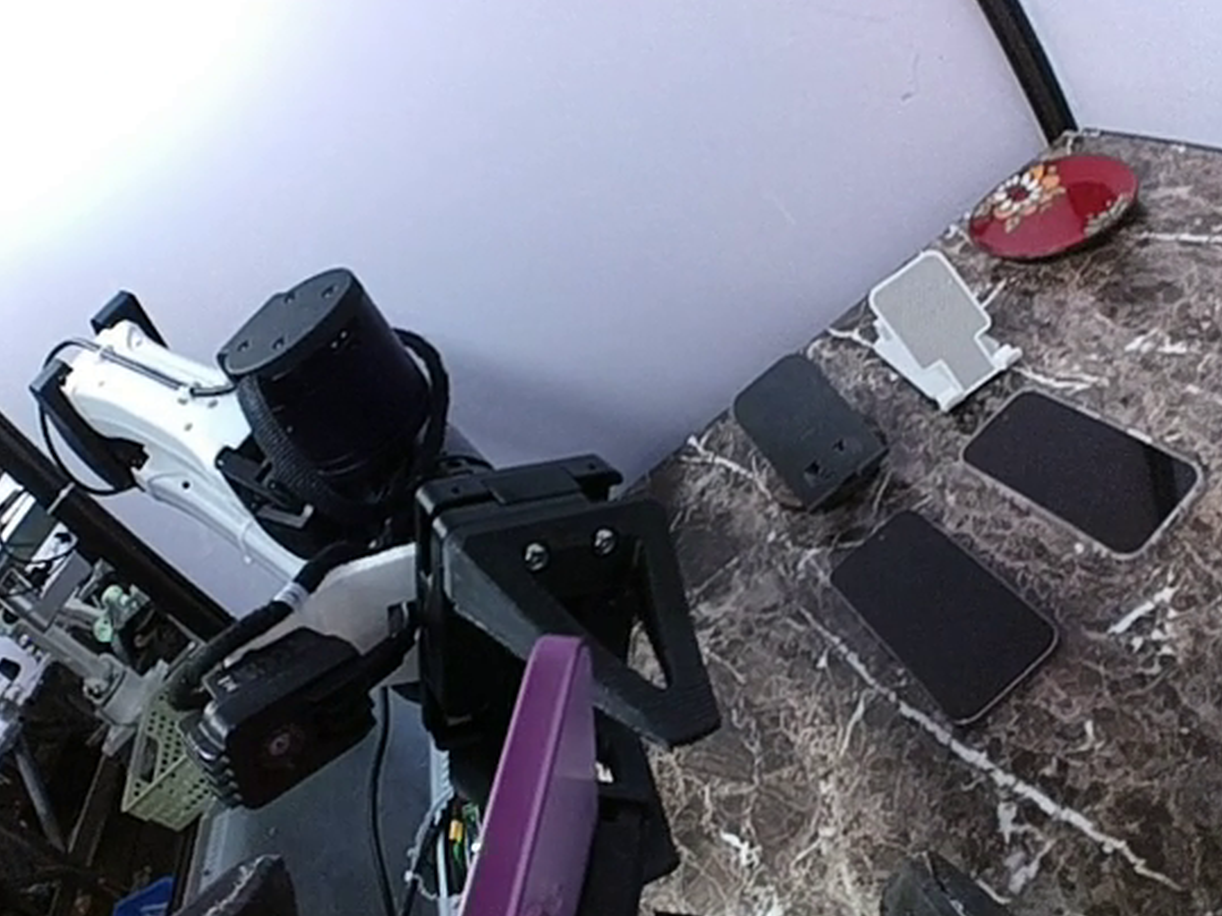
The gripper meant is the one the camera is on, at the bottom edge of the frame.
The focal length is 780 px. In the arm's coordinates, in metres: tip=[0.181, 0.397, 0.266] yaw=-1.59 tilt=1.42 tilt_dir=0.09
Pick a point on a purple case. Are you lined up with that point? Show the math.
Purple case: pixel (524, 889)
Where the gripper would land if lowered vertically: (589, 907)
Gap right in the picture ≈ -0.003 m
Gap up in the picture ≈ -0.001 m
Picture right, in the arm's axes = (cos(yaw), sin(yaw)) = (cos(-1.59), sin(-1.59)) = (-0.019, -1.000)
Picture up, in the arm's axes = (-sin(yaw), cos(yaw)) = (1.000, -0.019)
Move = gap right * picture right + gap up * picture up = -0.003 * (-0.019, -1.000) + (-0.001) * (1.000, -0.019) = (-0.001, 0.003) m
Target = tip + move = (0.181, 0.397) + (-0.001, 0.003) = (0.180, 0.400) m
Length of the move = sqrt((-0.001)^2 + 0.003^2) = 0.003 m
Lined up (within 0.02 m)? 0.003 < 0.02, so yes
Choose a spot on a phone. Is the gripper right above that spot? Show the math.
Phone: pixel (942, 613)
Where the gripper would land if lowered vertically: (589, 907)
Gap right in the picture ≈ 0.048 m
Gap up in the picture ≈ 0.234 m
Picture right, in the arm's axes = (cos(yaw), sin(yaw)) = (cos(-1.59), sin(-1.59)) = (-0.019, -1.000)
Picture up, in the arm's axes = (-sin(yaw), cos(yaw)) = (1.000, -0.019)
Move = gap right * picture right + gap up * picture up = 0.048 * (-0.019, -1.000) + 0.234 * (1.000, -0.019) = (0.233, -0.052) m
Target = tip + move = (0.181, 0.397) + (0.233, -0.052) = (0.414, 0.345) m
Length of the move = sqrt(0.233^2 + (-0.052)^2) = 0.239 m
Lined up (within 0.02 m)? 0.239 >= 0.02, so no
